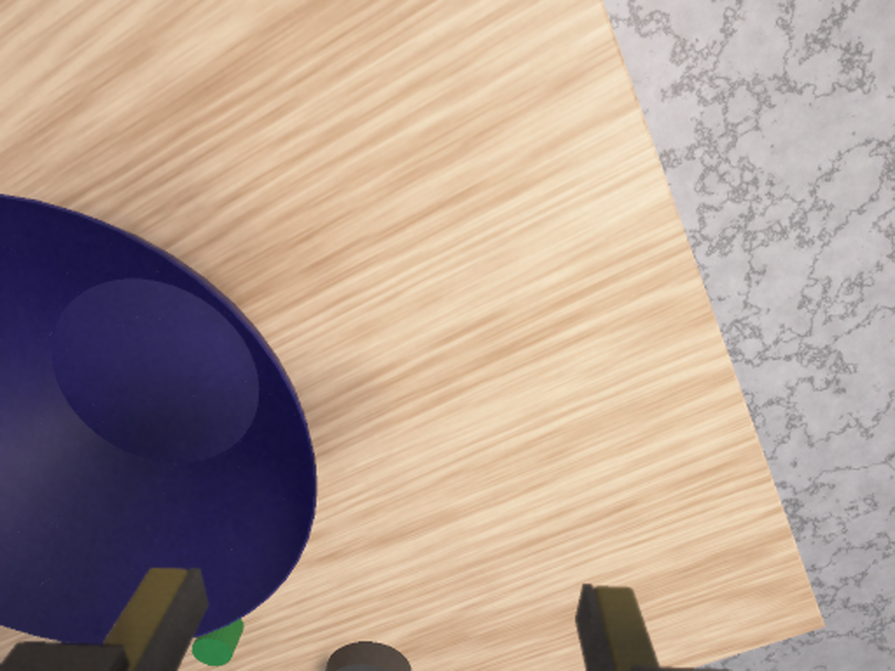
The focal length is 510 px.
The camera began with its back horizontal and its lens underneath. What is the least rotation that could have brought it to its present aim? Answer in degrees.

Approximately 22°.

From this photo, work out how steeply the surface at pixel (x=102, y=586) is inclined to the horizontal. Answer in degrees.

Approximately 59°.

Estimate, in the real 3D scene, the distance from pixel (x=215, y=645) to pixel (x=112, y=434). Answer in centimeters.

Approximately 17.7 centimetres.

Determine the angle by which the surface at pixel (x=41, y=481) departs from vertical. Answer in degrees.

Approximately 36°.

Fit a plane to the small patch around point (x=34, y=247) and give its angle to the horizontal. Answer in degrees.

Approximately 55°.

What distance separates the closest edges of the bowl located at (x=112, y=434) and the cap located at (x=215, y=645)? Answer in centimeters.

Approximately 10.1 centimetres.

